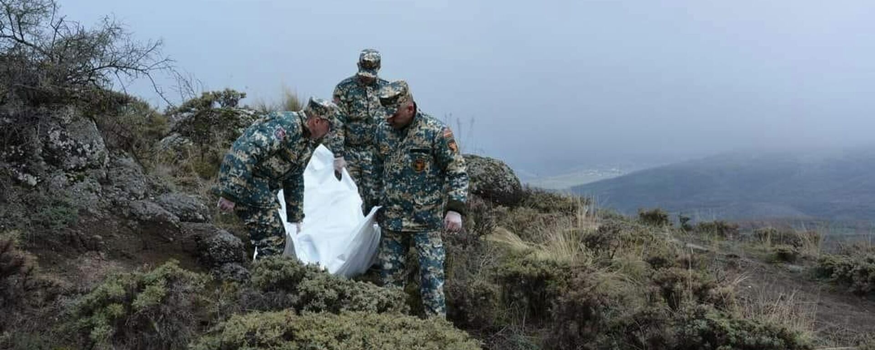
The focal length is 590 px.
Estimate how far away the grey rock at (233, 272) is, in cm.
507.4
